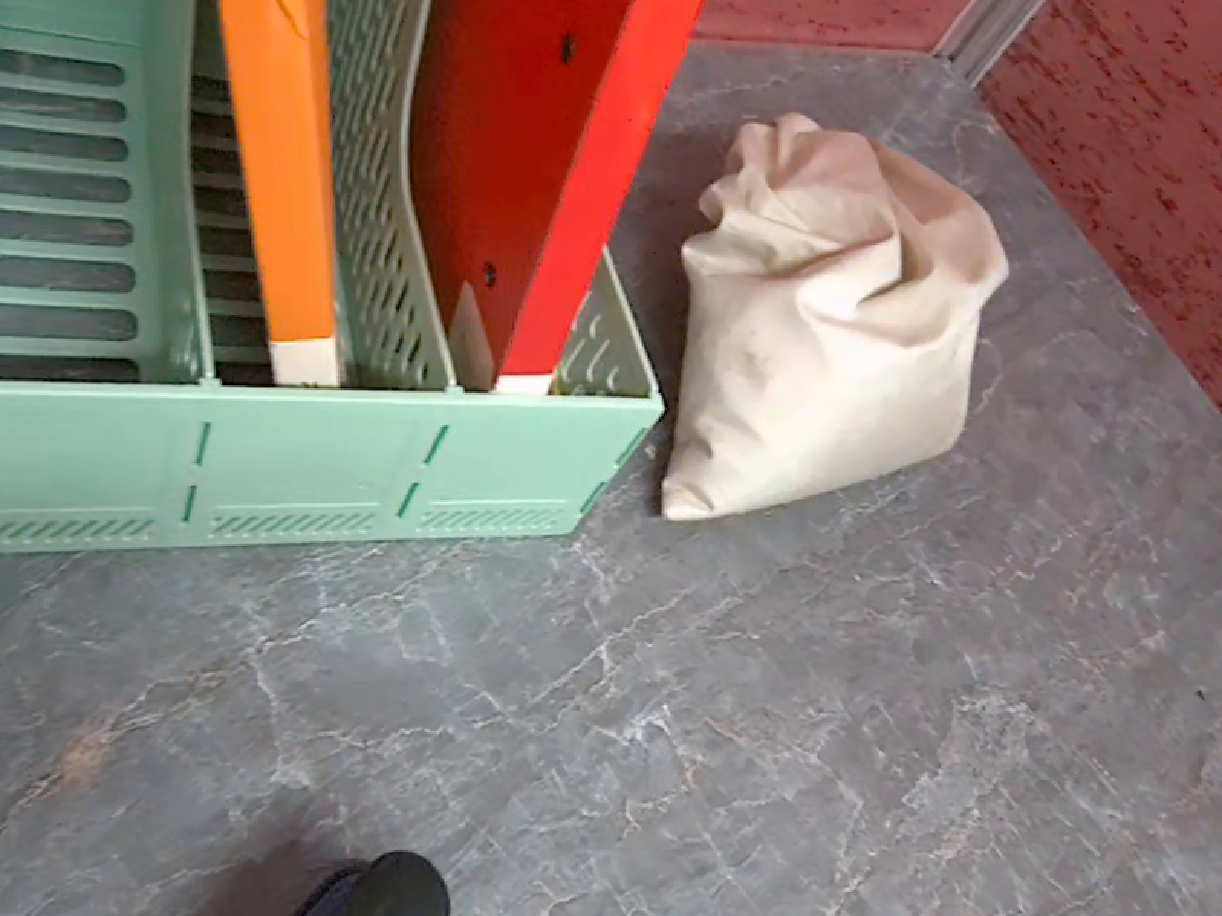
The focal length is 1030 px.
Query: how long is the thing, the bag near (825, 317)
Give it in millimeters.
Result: 166mm.
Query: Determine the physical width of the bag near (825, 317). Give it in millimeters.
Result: 118mm.
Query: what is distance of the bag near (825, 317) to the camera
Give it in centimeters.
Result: 42.5cm.
